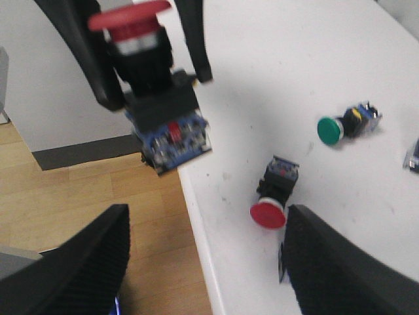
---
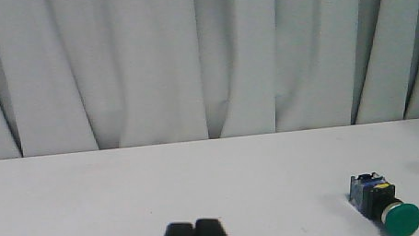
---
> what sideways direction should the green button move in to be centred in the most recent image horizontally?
Left.
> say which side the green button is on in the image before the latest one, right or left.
Right.
